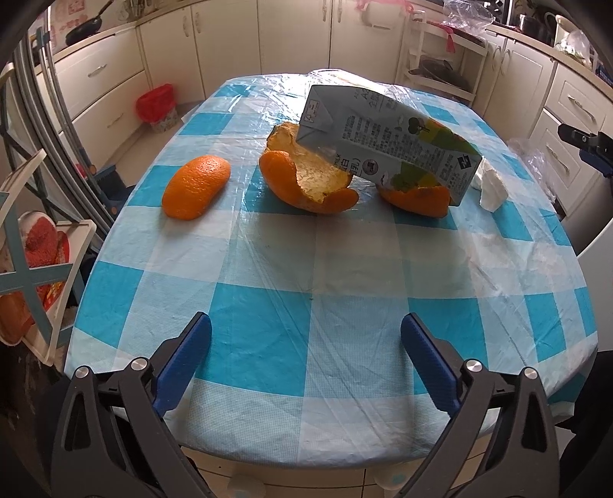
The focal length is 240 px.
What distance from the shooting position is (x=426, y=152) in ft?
0.439

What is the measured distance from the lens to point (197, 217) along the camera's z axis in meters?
0.157

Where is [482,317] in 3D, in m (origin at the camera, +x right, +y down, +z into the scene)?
(0.115, 0.044, 0.116)

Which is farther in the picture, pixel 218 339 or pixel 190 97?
pixel 190 97

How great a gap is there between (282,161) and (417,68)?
1.196m

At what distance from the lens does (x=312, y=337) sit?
0.114 m

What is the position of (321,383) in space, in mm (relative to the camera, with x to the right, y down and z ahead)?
(8, 65, 100)

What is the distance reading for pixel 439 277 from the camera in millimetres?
134

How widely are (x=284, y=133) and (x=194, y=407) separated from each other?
0.661 ft

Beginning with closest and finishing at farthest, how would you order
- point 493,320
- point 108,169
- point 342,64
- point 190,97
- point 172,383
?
point 172,383
point 493,320
point 108,169
point 342,64
point 190,97

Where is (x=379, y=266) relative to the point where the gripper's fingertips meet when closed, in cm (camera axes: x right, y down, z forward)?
(4.5, -2.4, 0.9)

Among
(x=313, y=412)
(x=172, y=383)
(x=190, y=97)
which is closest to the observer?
(x=172, y=383)

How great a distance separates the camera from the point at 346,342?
0.370 feet

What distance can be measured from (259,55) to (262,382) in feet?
4.583

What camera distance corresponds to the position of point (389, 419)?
0.288ft

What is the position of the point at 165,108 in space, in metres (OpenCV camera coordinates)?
(-0.794, -0.796, 0.992)

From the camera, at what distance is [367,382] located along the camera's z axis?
10.0cm

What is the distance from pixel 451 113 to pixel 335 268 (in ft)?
1.239

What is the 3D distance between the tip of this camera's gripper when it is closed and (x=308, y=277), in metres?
0.019

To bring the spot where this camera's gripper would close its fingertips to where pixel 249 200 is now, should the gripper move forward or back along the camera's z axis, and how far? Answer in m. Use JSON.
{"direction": "forward", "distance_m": 0.038}

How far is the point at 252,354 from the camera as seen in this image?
0.354 feet

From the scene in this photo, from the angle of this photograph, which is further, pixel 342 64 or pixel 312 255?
pixel 342 64

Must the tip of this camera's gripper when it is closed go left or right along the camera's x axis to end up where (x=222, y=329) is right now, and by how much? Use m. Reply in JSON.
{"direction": "left", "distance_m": 0.044}

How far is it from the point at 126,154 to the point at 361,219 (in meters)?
1.437

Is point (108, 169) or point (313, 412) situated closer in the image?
point (313, 412)

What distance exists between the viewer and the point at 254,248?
0.145m

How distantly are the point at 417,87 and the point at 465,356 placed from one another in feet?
3.925
